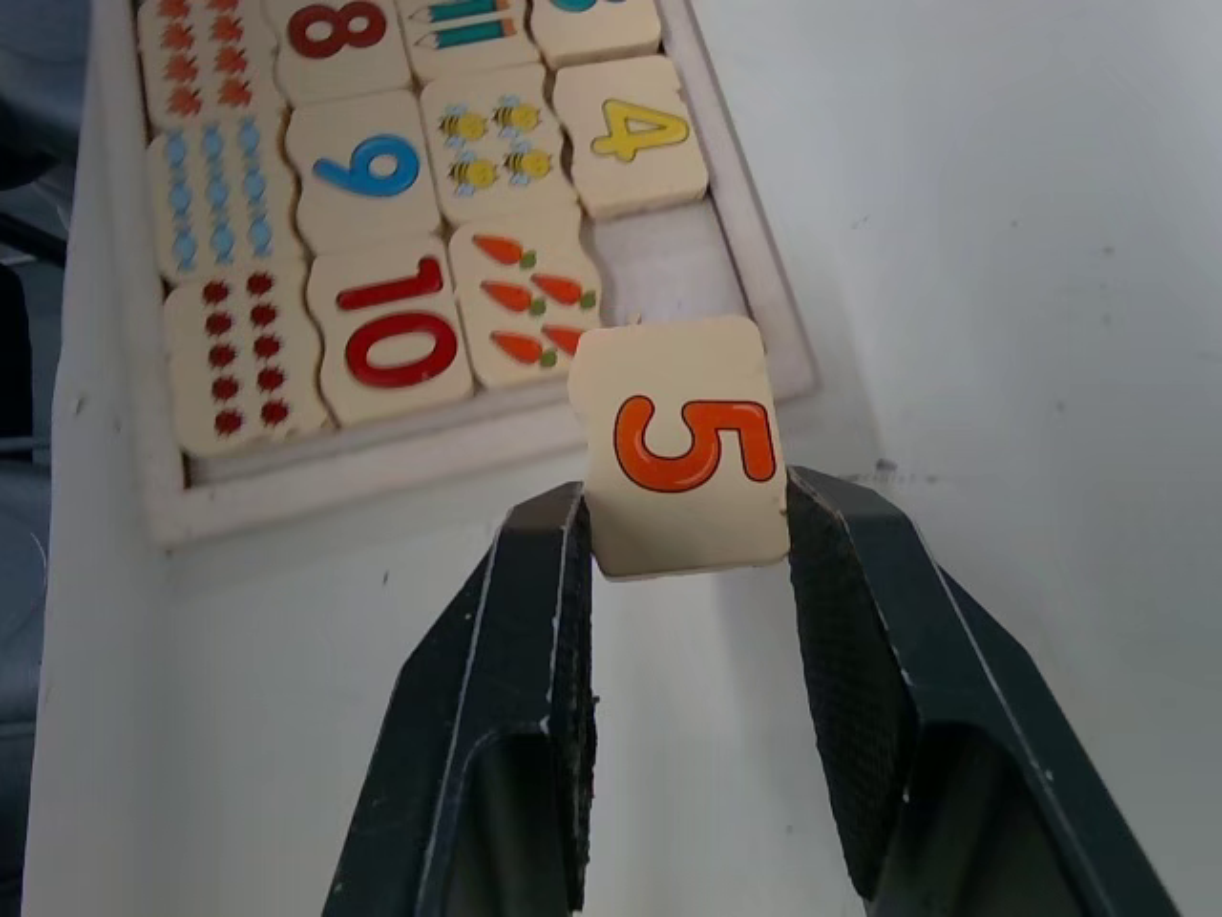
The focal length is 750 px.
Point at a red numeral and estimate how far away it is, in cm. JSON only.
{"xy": [711, 419], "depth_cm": 9.9}
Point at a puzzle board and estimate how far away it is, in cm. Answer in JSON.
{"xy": [694, 258], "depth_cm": 15.2}
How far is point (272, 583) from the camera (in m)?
0.14
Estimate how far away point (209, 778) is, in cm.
12.9
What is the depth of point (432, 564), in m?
0.14
